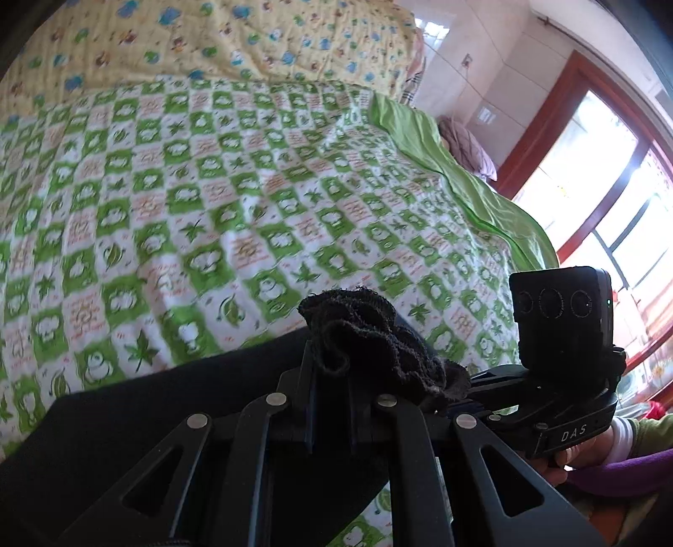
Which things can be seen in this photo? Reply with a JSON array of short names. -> ["green and white checked bedspread", "yellow patterned cloth", "dark crumpled fabric", "black gripper", "black device with round lenses", "wood-framed glass door or window", "tiled wall", "purple cloth", "hand"]
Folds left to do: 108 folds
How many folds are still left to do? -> There are 108 folds left to do.
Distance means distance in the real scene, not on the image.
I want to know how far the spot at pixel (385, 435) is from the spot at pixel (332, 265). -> 21 cm
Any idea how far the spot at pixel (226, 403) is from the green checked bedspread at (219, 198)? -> 21 cm
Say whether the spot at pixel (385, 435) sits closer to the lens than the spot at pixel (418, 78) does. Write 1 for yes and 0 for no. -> 1
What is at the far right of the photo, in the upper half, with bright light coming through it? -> It is a glass door or window with a reddish-brown wooden frame.
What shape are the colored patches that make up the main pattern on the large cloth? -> Squares
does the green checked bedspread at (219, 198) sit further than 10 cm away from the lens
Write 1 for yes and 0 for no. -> 1
